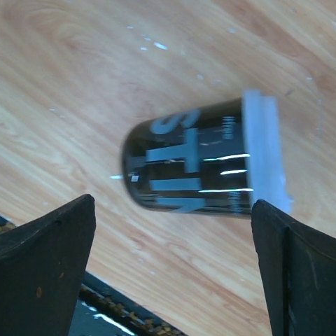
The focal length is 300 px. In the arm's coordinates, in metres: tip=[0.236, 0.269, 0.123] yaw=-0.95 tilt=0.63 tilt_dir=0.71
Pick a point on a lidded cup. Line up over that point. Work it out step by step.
Lidded cup: at (193, 165)
Where the gripper would land: (178, 183)
Gap right in the image: about 0.008 m
Gap up in the image: about 0.011 m
Image right, in the arm's axes = (cos(yaw), sin(yaw)) = (cos(-0.95), sin(-0.95)) = (0.582, -0.813)
Image up, in the arm's axes = (-sin(yaw), cos(yaw)) = (0.813, 0.582)
Move = gap right * image right + gap up * image up = 0.008 * (0.582, -0.813) + 0.011 * (0.813, 0.582) = (0.014, 0.000) m
Target = tip + move = (0.236, 0.269) + (0.014, 0.000) = (0.250, 0.269) m
Length of the move = sqrt(0.014^2 + 0.000^2) = 0.014 m
Lined up before the move (within 0.02 m)? 0.014 < 0.02, so yes
